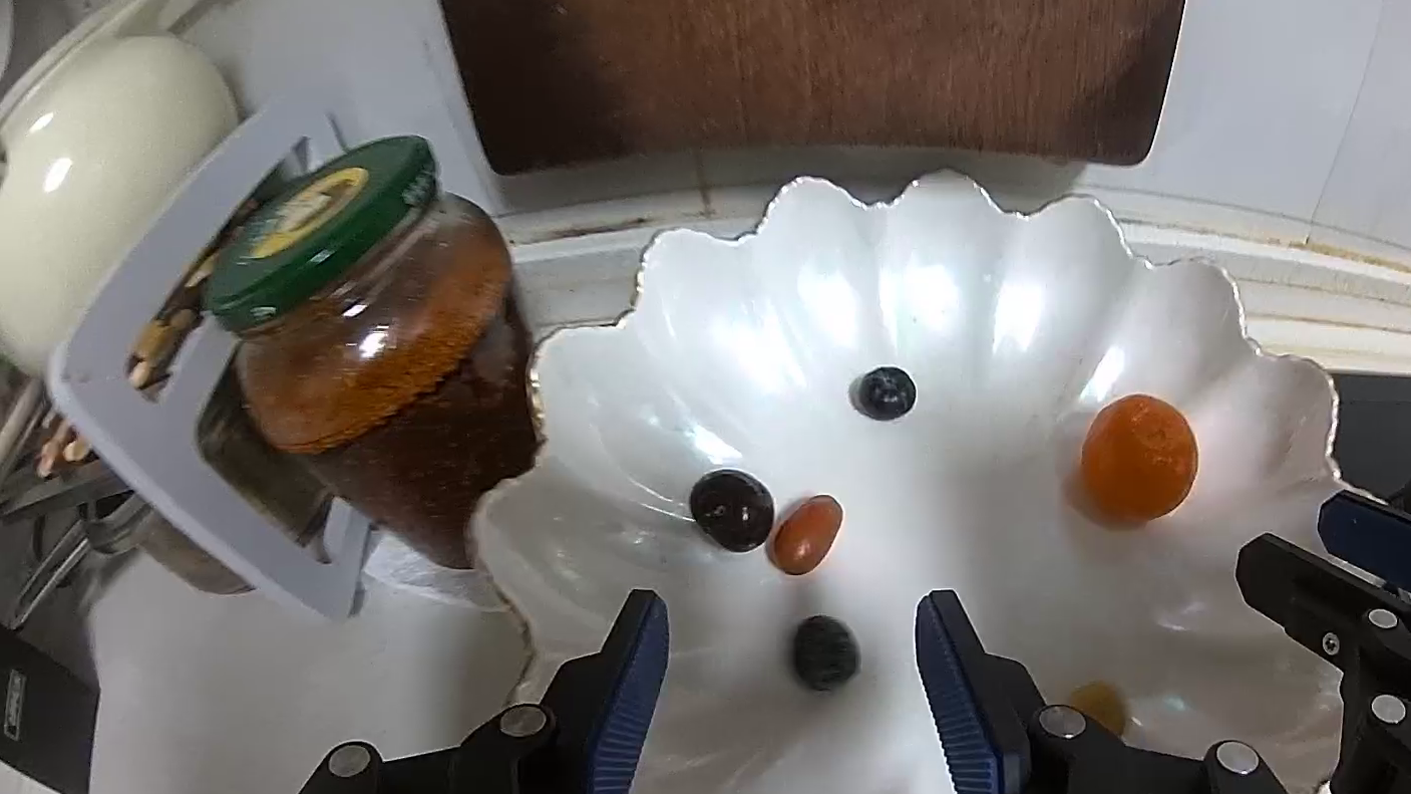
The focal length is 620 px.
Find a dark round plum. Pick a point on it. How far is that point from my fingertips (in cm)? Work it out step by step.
Where the fingertips would meet: at (789, 607), depth ≈ 13.1 cm
Dark round plum: at (885, 392), depth ≈ 23.6 cm
Forward = object depth − fingertip depth = 23.6 − 13.1 = 10.5 cm
Right of the fingertips ≈ 3.7 cm
Down from the fingertips ≈ -5.6 cm
Distance = √(forward² + right² + down²) = √(10.5² + 3.7² + (-5.6)²) = 12.5 cm
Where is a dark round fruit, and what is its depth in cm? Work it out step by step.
Location: (734, 510)
Opposite edges: (695, 484), (769, 533)
Span in the image = √((769 − 695)² + (533 − 484)²) = 89 px
True span ≈ 2.9 cm
Depth = focal length × true span / span in the image = 620 × 2.9 / 89 = 20.2 cm
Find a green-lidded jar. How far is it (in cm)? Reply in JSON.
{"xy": [366, 292], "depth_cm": 13.1}
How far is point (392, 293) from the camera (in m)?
0.14
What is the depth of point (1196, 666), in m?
0.17
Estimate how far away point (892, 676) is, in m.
0.18
